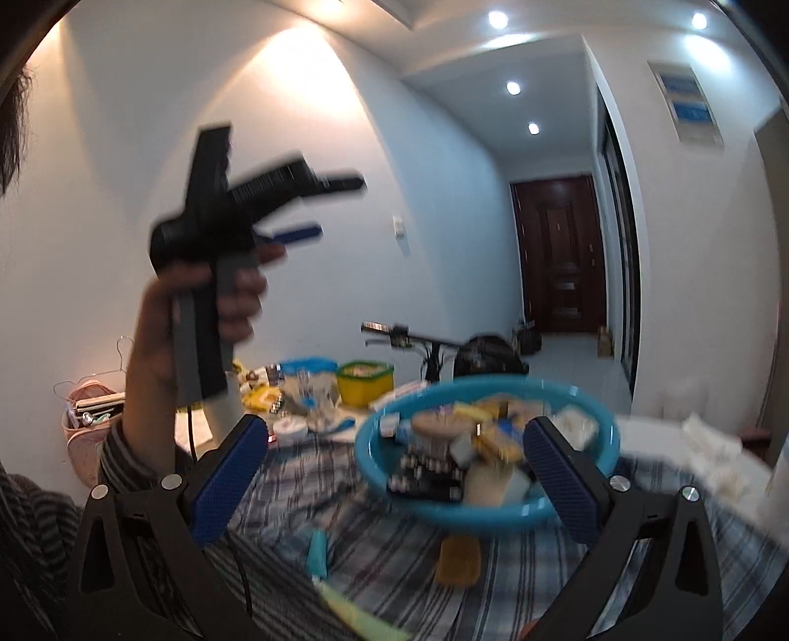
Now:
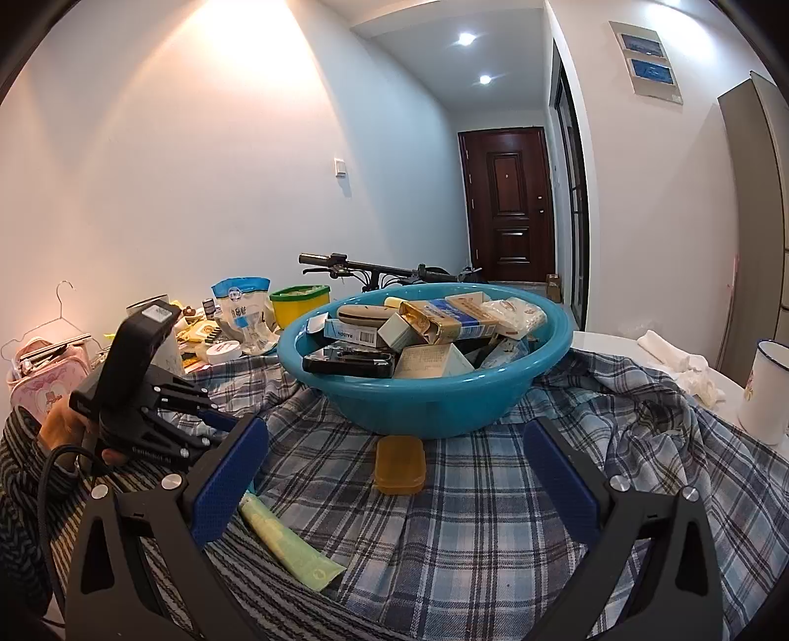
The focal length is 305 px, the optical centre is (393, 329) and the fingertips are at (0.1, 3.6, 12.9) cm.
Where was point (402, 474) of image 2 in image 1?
[461, 570]
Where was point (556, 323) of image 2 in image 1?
[606, 435]
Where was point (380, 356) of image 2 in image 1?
[452, 480]
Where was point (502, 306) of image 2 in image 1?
[561, 425]
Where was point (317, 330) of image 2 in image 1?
[390, 434]
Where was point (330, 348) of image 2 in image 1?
[406, 465]
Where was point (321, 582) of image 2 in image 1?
out of view
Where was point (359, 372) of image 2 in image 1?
[435, 500]
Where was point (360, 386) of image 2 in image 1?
[436, 512]
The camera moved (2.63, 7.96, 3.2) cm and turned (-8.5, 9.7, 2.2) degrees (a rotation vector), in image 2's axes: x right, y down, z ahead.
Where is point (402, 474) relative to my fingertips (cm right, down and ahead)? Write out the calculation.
In image 1: (461, 570)
Lens distortion: too large to triangulate
Estimated depth ≈ 22.9 cm
Right of the camera ≈ 0.8 cm
Down from the camera ≈ 11.9 cm
From the fingertips = (right, down, depth) − fingertips = (0.8, 11.9, 22.9) − (0.1, 3.6, 12.9) = (0.7, 8.3, 10.0) cm
Is that point where the fingertips would close? no
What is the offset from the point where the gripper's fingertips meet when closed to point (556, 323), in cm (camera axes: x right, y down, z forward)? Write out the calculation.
In image 1: (606, 435)
Lens distortion: too large to triangulate
Estimated depth ≈ 29.2 cm
Right of the camera ≈ 17.5 cm
Down from the camera ≈ -0.7 cm
From the fingertips = (right, down, depth) − fingertips = (17.5, -0.7, 29.2) − (0.1, 3.6, 12.9) = (17.4, -4.3, 16.3) cm
Is that point where the fingertips would close? no
